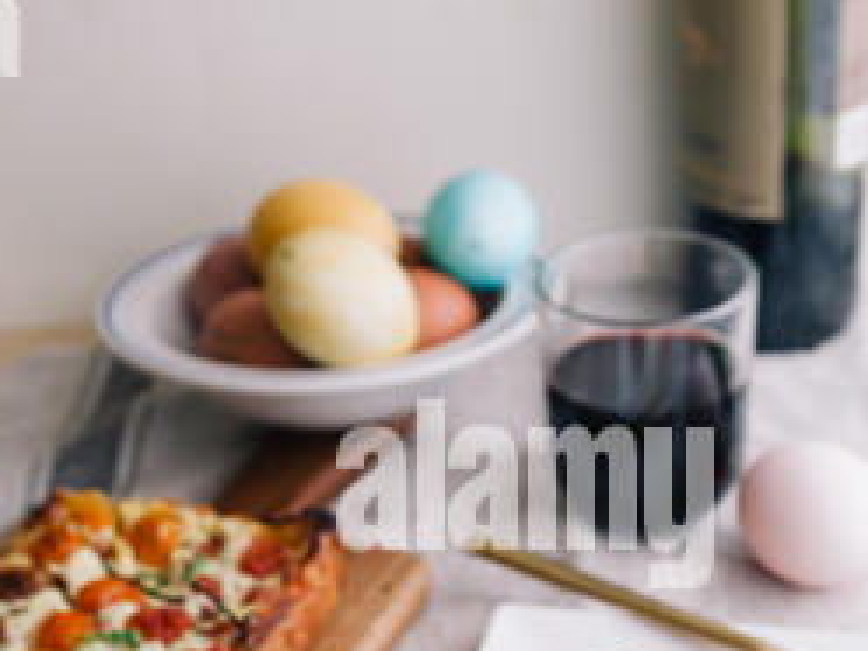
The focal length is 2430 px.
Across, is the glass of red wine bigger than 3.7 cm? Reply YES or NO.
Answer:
YES
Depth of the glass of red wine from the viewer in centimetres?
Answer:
The camera depth at the glass of red wine is 86.3 cm.
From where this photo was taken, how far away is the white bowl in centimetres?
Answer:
The white bowl is at a depth of 88.4 cm.
